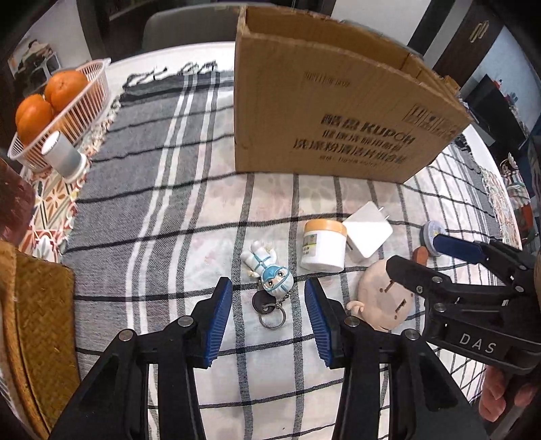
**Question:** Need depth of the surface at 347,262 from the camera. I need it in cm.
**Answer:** 20.3

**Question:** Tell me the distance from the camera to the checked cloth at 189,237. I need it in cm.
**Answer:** 19.1

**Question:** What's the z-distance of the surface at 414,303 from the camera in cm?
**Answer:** 19.6

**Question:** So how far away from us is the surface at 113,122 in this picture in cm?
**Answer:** 22.9

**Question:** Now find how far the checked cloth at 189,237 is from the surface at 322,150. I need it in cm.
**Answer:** 15.2

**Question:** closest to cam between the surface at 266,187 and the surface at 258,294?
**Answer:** surface at 258,294

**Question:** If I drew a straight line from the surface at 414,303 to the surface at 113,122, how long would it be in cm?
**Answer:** 49.8

